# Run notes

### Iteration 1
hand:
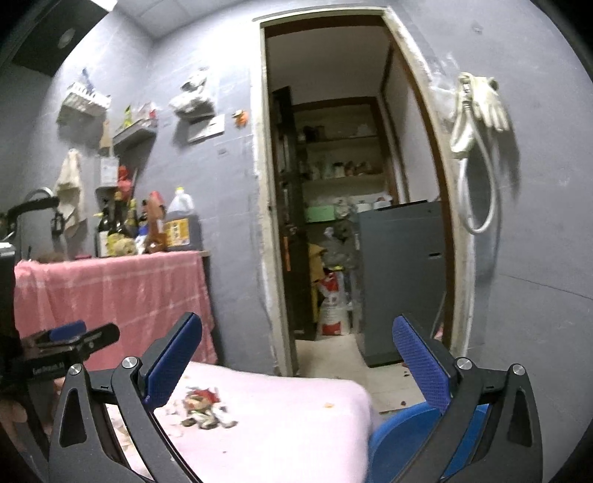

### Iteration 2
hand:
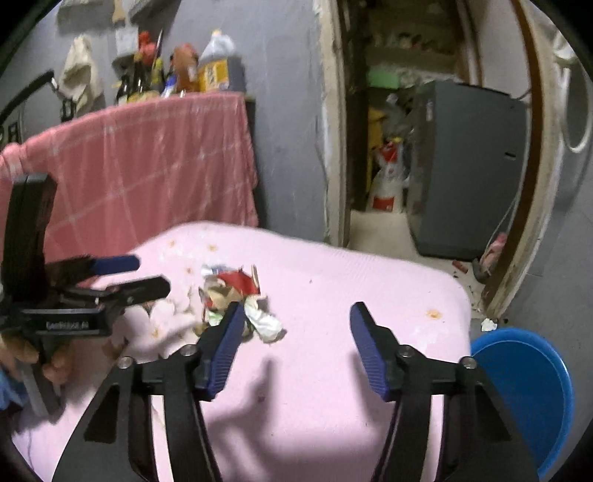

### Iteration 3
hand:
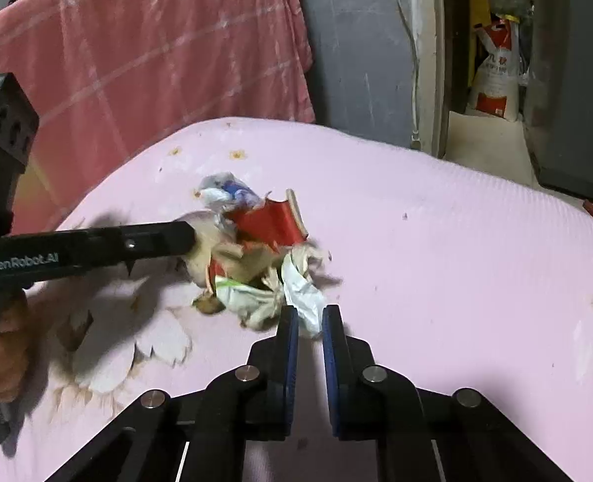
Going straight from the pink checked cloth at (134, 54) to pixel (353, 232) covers 32.4cm.
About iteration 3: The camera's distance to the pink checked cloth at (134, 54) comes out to 27.1cm.
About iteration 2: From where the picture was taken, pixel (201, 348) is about 7.7cm away.
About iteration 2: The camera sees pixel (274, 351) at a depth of 16.6cm.
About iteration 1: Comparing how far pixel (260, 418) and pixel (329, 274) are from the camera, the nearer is pixel (260, 418).
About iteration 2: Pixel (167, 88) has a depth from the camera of 48.5cm.
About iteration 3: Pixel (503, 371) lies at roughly 9.7cm from the camera.
